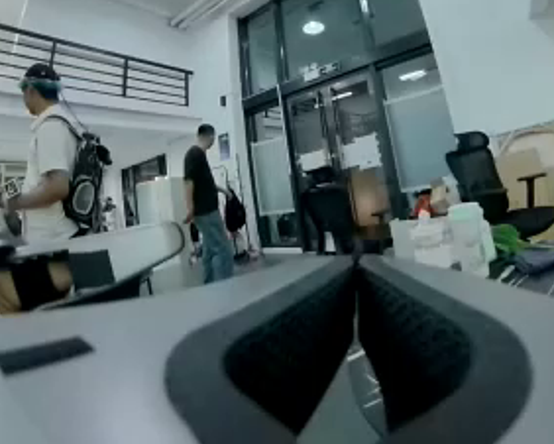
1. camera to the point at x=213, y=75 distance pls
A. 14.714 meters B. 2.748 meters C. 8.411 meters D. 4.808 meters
D.
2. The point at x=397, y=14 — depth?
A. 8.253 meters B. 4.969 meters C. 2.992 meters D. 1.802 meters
C.
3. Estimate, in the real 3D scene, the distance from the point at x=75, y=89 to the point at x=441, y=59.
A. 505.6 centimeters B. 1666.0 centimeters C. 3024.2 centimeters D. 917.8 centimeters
A.
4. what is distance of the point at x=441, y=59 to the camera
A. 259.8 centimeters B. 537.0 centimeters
A.
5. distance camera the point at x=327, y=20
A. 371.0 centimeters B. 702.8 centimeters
A.
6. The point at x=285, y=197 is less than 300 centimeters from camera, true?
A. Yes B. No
B.
